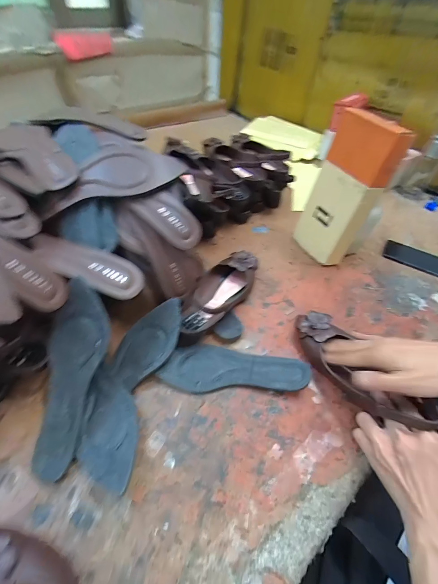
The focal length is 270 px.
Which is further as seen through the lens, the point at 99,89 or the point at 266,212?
the point at 99,89

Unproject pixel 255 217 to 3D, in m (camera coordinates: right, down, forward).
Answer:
(0.098, -0.200, 0.720)

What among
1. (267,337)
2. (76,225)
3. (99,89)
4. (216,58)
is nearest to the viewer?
(76,225)

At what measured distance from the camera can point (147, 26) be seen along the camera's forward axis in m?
0.908

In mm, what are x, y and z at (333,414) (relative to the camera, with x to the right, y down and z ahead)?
(169, 182, 395)

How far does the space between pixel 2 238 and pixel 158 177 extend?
0.206 metres

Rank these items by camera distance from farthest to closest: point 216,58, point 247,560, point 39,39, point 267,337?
1. point 216,58
2. point 39,39
3. point 267,337
4. point 247,560

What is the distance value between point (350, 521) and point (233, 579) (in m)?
0.168

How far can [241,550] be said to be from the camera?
0.953 feet

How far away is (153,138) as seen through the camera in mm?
1254

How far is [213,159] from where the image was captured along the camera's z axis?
0.684 metres

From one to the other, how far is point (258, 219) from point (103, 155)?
0.440m

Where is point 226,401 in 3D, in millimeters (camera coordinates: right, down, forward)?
(12, 163, 397)

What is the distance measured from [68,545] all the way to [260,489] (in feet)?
0.720

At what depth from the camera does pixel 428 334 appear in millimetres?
507

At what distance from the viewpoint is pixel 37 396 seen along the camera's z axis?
388 mm

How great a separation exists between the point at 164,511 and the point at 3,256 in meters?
0.340

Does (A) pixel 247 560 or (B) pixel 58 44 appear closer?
(A) pixel 247 560

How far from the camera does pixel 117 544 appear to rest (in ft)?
0.944

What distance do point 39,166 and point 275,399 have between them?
479 mm

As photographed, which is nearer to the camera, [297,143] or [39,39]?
[39,39]

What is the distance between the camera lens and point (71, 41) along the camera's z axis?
80.9 centimetres

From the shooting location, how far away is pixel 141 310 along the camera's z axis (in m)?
0.488
